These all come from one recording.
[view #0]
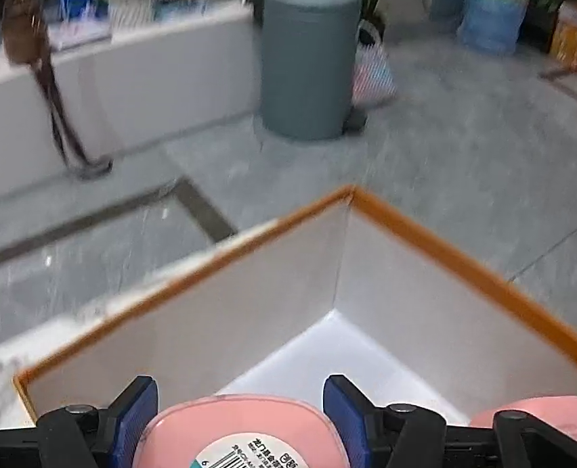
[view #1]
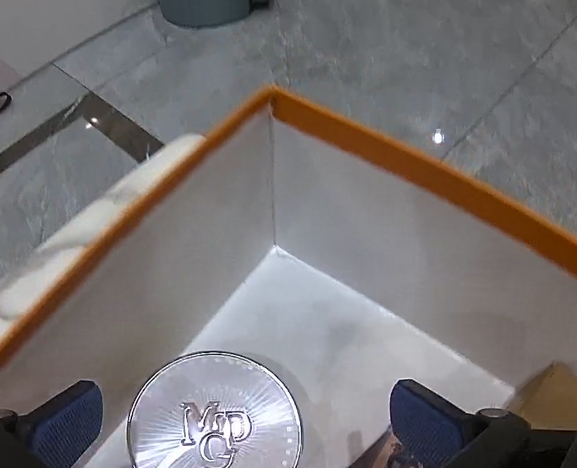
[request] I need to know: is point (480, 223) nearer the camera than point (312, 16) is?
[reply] yes
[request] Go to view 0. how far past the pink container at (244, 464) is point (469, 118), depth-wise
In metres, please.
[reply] ~1.39 metres
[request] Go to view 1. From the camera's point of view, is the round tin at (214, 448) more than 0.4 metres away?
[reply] no
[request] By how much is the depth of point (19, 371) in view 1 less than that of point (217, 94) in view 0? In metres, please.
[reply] 1.19 metres
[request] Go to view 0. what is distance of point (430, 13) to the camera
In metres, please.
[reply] ~2.02 metres
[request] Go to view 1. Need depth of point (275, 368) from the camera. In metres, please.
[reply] ~0.24 metres
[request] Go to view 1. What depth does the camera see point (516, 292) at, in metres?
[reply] ~0.18 metres
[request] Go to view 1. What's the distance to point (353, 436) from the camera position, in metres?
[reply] ~0.22 metres
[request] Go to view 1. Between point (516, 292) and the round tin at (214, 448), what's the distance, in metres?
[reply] ~0.14 metres
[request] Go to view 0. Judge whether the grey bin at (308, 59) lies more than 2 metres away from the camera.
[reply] no
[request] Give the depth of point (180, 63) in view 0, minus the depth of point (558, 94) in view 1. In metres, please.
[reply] 0.19 metres
